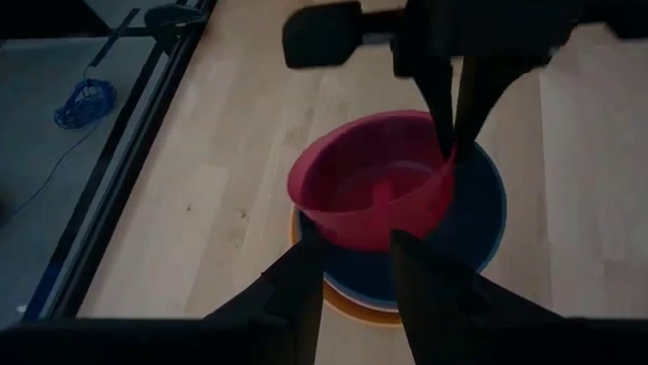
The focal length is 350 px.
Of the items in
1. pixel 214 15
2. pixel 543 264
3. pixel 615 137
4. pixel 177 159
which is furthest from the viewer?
pixel 214 15

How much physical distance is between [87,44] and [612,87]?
2.37 metres

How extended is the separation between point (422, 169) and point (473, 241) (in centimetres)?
7.9

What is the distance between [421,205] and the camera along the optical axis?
0.644 feet

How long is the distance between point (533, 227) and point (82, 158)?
1838mm

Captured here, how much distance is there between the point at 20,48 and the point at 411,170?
2.70 m

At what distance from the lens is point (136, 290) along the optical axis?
0.38 metres

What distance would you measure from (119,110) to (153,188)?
1.51 m

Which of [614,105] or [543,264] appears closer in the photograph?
[543,264]

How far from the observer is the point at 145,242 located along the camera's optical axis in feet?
1.33

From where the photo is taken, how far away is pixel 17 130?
1.75m

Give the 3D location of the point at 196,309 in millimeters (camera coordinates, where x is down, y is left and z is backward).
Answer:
(133, 133, -361)

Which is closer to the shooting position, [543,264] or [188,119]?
[543,264]

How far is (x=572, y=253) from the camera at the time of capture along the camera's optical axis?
32.1cm

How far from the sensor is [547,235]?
1.087 feet

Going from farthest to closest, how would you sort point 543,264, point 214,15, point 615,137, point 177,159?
1. point 214,15
2. point 177,159
3. point 615,137
4. point 543,264

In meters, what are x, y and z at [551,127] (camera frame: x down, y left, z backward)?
(-0.060, -0.249, -0.378)

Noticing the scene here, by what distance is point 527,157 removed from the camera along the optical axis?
36.8 centimetres

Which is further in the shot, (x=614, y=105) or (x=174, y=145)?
(x=174, y=145)

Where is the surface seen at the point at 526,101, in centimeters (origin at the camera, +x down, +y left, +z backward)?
(-9.3, -23.2, -39.7)

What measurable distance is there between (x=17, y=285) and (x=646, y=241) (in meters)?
1.86

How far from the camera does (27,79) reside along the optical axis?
1914 millimetres

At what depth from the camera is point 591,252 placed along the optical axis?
1.044 feet
